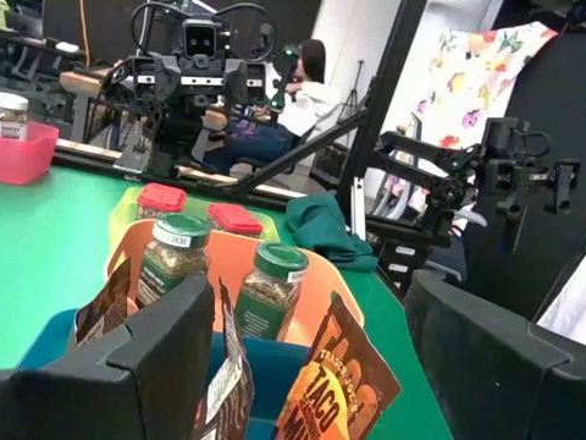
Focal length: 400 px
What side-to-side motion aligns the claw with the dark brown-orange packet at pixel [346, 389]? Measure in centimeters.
right: 2.8 cm
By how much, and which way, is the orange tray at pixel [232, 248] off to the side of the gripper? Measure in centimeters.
left: 5.4 cm
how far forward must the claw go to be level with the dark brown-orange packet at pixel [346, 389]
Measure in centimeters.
about 6.8 cm
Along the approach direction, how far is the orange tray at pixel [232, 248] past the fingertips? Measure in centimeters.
about 29.2 cm
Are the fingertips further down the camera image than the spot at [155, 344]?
no
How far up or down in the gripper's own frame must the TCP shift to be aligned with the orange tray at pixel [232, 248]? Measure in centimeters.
down: 11.4 cm
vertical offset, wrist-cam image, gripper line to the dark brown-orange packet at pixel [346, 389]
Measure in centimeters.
down: 9.7 cm
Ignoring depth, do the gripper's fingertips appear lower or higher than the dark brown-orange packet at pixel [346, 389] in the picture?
higher
